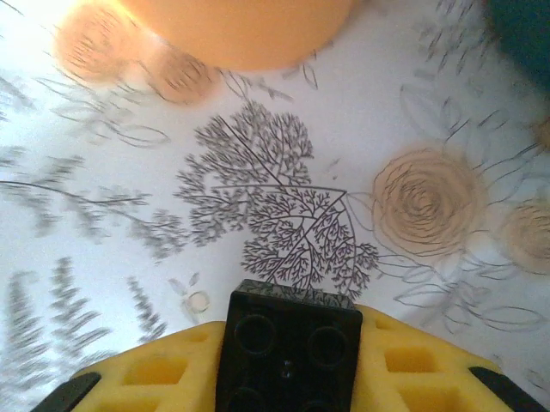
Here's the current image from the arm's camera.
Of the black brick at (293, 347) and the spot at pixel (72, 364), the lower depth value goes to the black brick at (293, 347).
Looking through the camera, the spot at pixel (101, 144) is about 0.13 metres away.
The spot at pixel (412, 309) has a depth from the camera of 0.12 metres.
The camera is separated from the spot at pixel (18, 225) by 0.13 metres.
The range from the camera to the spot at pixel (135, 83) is 0.14 metres.
